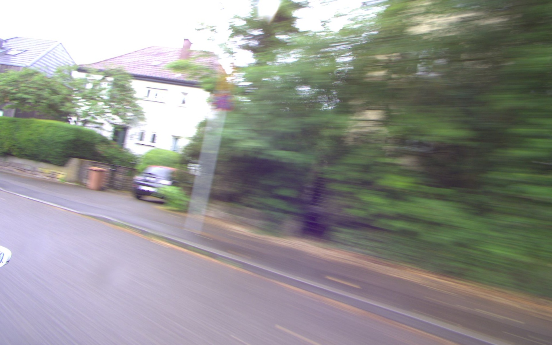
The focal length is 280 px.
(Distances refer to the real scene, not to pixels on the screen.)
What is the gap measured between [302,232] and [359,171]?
2.34m

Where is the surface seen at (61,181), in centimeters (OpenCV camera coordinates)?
(-953, 5, 1252)

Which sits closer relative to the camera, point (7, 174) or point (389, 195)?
point (389, 195)

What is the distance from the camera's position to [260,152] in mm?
6586

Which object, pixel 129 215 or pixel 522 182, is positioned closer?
pixel 522 182

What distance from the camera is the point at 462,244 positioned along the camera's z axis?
5.44 metres

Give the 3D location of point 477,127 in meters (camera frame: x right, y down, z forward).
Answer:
(4.96, -1.25, 7.04)

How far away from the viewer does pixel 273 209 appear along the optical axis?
766cm

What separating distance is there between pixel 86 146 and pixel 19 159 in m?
4.77

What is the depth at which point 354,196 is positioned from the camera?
658 cm

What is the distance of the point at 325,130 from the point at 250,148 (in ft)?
7.87

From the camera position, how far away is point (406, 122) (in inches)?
212

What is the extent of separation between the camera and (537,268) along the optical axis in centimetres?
490

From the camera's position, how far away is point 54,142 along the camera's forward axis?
1218cm

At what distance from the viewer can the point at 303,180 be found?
9968 millimetres

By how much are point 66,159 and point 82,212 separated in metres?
6.87

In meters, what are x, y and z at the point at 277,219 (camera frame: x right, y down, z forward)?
(0.00, 1.02, 7.62)

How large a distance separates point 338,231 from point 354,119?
108 inches

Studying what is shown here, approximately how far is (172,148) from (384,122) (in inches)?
593

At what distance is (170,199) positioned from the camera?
8.92 metres

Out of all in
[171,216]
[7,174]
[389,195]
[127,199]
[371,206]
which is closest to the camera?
[389,195]

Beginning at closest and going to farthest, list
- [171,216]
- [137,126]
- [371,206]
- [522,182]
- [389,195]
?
[522,182] < [389,195] < [371,206] < [171,216] < [137,126]

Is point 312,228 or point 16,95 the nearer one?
point 312,228
